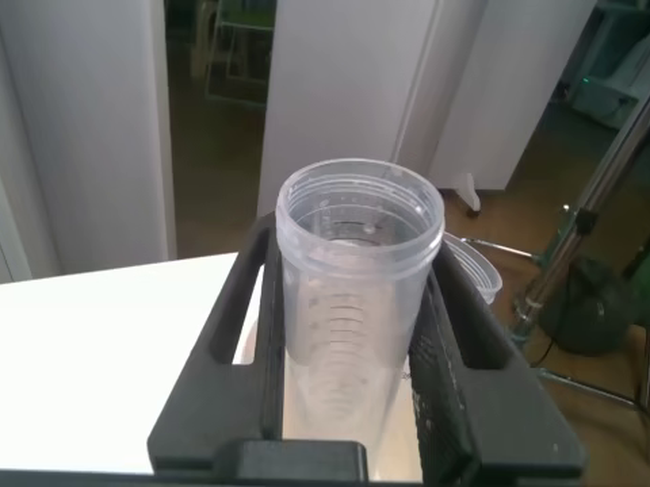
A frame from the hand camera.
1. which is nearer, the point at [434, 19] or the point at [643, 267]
The point at [434, 19].
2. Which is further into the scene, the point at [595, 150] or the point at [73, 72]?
The point at [595, 150].
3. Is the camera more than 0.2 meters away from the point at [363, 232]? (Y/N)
N.
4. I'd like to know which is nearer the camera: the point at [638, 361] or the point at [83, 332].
The point at [83, 332].
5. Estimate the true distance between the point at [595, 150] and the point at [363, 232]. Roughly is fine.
Approximately 2.98 meters.
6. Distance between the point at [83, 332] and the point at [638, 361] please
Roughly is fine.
Approximately 1.49 meters.
